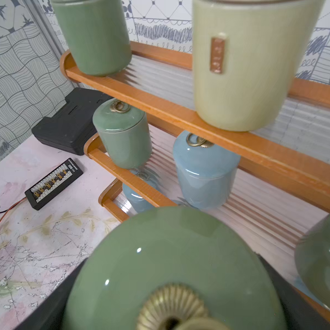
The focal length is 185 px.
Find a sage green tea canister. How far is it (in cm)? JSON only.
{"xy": [174, 258], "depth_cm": 6.2}
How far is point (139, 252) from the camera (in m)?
0.064
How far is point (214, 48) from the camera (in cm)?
11.6
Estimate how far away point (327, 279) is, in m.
0.161
